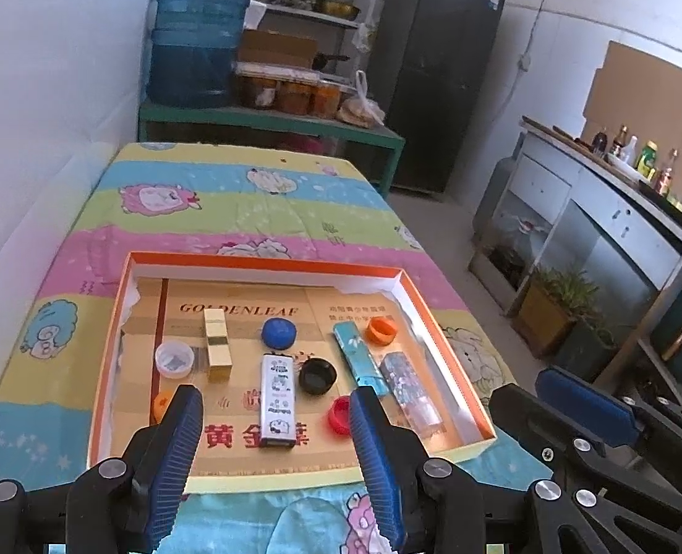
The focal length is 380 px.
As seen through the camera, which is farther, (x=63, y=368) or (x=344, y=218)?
(x=344, y=218)

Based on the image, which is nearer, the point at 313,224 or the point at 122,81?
the point at 313,224

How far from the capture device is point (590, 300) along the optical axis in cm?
124.7

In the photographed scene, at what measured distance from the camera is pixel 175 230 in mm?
440

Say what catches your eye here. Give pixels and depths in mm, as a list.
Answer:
- orange-rimmed tray (446,360): 355 mm

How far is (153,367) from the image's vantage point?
0.27 meters

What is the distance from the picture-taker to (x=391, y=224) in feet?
2.05

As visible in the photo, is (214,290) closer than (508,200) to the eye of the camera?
Yes

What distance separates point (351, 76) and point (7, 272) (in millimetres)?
2123

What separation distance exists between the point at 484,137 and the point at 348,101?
146.0cm

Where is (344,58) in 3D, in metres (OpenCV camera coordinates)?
(0.064, -1.205, 1.864)

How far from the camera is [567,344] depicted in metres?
1.21

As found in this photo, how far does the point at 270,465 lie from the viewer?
0.786ft

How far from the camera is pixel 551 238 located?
1316mm

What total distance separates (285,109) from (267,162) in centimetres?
47.5

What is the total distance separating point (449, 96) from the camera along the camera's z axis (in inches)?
80.59

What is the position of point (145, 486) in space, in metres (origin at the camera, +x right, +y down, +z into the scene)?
(-0.040, 0.045, 0.064)

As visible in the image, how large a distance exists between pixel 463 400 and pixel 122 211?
467 mm
